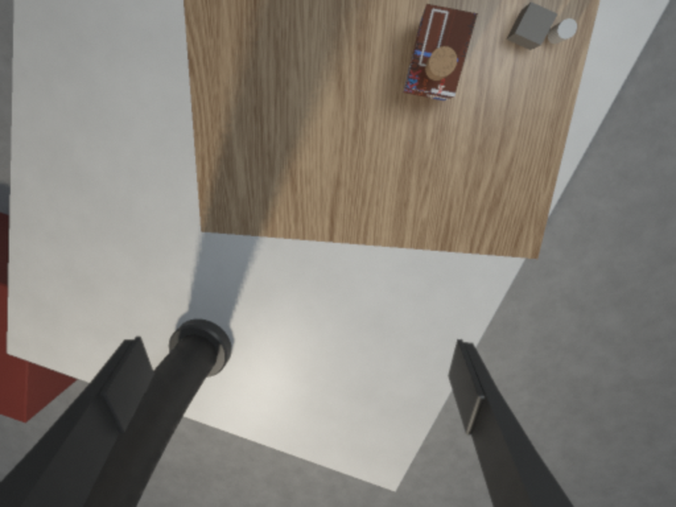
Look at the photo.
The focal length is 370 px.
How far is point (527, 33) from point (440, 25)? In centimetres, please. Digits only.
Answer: 9.7
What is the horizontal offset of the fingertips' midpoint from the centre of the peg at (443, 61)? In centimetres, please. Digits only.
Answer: 13.9
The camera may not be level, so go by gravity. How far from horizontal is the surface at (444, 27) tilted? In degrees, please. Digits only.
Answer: 0
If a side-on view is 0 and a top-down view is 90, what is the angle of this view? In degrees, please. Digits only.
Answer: 70
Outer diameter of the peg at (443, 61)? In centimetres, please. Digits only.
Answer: 2.3
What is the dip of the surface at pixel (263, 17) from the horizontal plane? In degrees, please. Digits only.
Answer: 0
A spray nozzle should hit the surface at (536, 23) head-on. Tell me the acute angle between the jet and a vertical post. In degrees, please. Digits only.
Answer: 0
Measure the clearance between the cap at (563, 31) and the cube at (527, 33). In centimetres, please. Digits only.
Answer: 0.7
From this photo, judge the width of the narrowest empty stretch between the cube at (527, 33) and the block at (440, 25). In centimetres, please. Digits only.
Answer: 4.6
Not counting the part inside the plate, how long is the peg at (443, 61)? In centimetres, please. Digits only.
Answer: 3.1
